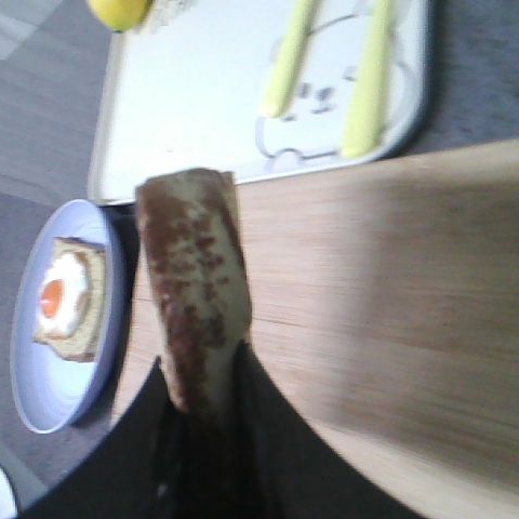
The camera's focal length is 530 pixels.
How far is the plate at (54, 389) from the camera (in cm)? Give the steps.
Physical size ~ 21.4 cm
Edges: (51, 431), (84, 200)
Apparent size = sqrt((84 - 51)**2 + (431 - 200)**2) = 233 px
Distance = focal length * physical size / apparent size = 530 * 21.4 / 233 = 48.7 cm
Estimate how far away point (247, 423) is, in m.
0.09
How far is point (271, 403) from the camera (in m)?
0.09
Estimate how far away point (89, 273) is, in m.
0.47
